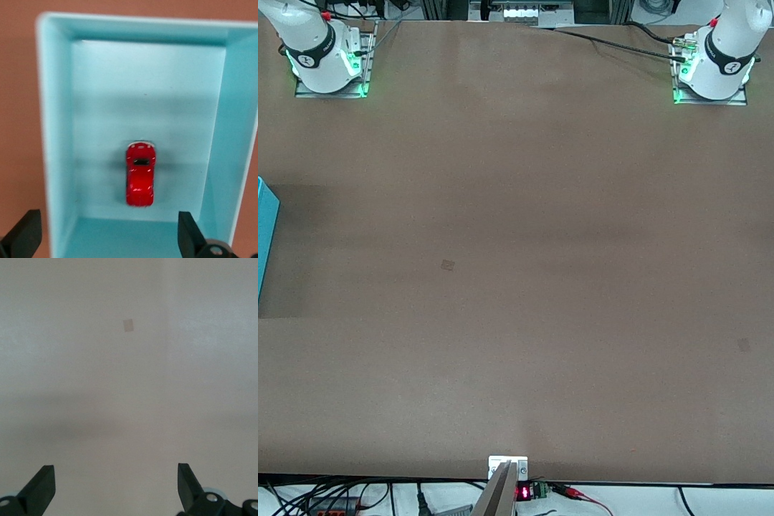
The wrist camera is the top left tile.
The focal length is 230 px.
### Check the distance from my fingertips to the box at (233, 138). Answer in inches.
8.3 in

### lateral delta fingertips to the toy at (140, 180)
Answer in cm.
3.2 cm right

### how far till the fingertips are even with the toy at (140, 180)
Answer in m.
0.176 m

